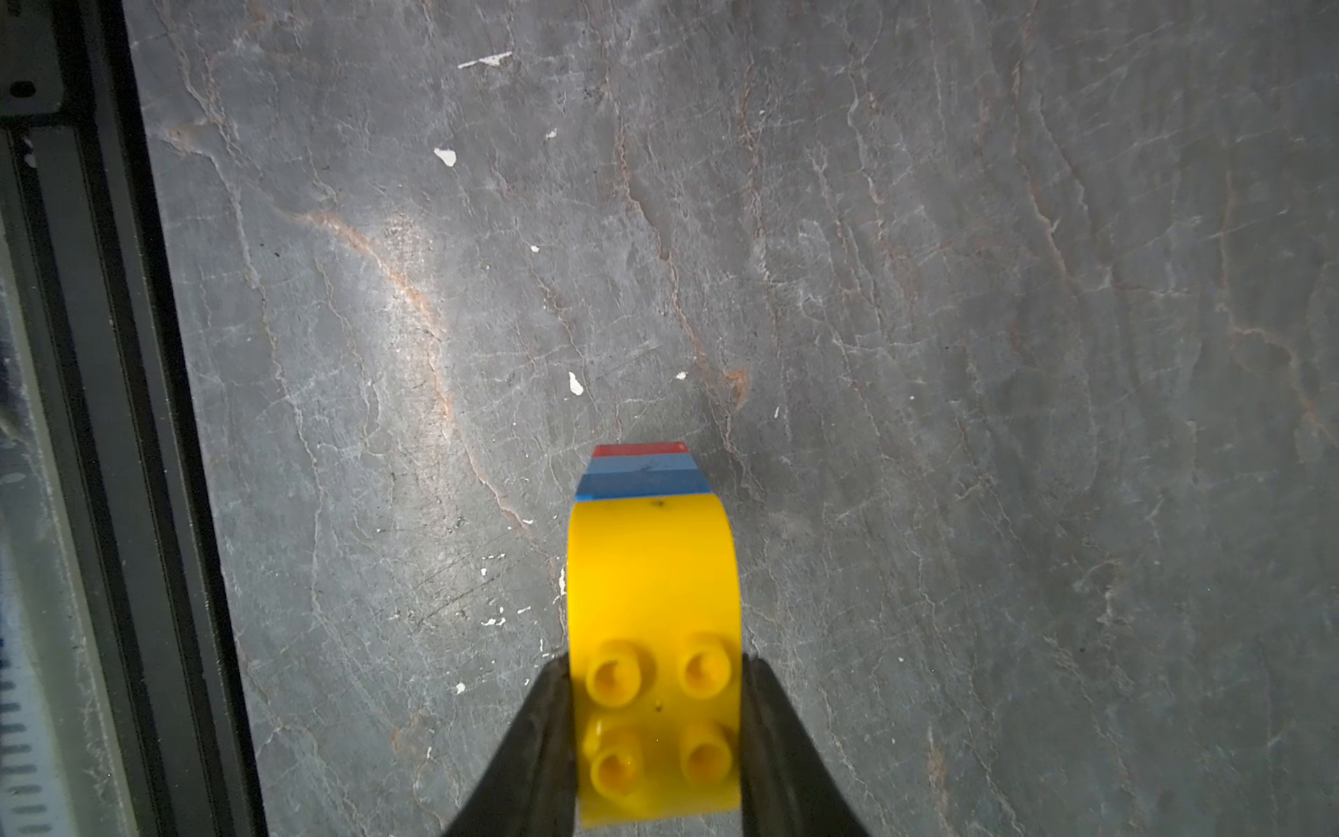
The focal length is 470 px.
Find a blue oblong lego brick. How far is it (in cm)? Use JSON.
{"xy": [634, 483], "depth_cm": 11.4}
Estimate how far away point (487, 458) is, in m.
0.240
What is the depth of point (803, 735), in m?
0.072
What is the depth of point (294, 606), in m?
0.244
